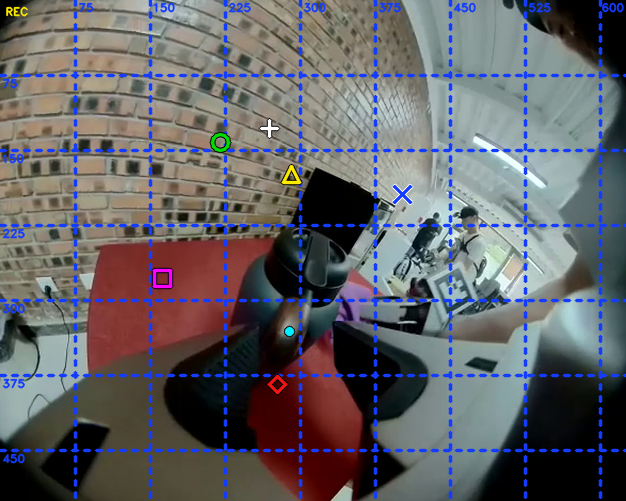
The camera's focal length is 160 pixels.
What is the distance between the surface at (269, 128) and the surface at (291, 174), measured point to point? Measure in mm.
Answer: 261
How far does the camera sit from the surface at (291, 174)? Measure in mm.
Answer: 757
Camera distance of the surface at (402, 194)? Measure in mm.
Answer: 2557
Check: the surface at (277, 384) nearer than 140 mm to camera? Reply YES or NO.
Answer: NO
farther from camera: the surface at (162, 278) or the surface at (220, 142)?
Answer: surface at (220, 142)
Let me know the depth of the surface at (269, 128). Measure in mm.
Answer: 524
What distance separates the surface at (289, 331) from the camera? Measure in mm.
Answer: 98
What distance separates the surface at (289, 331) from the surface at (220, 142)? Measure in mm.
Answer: 630
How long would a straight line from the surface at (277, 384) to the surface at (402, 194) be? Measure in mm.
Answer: 3087
